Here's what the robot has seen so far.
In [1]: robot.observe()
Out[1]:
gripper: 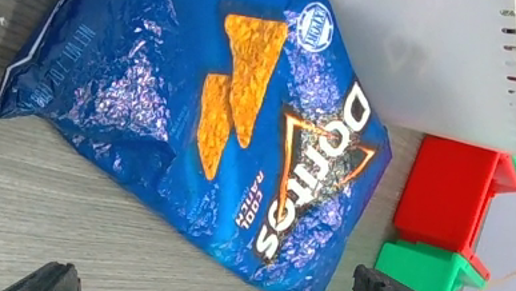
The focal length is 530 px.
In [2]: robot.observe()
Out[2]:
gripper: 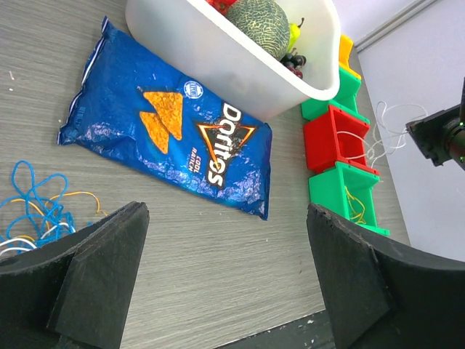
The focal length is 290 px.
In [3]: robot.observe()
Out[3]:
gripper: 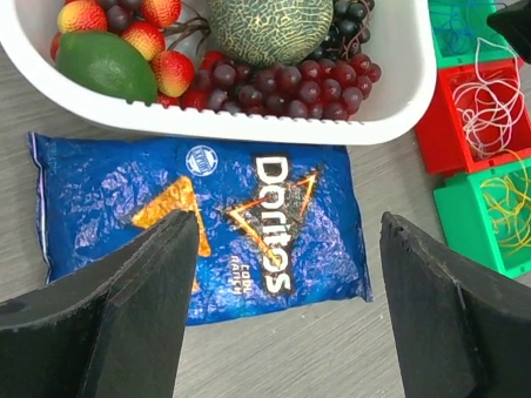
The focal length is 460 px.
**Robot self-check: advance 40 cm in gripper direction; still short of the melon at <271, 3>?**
no

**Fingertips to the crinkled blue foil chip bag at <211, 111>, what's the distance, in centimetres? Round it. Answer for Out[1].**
14 cm

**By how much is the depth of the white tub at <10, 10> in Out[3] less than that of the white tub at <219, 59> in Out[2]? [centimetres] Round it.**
9 cm

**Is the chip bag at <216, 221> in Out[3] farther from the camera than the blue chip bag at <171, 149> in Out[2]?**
yes

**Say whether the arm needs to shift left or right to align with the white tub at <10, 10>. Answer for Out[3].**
left

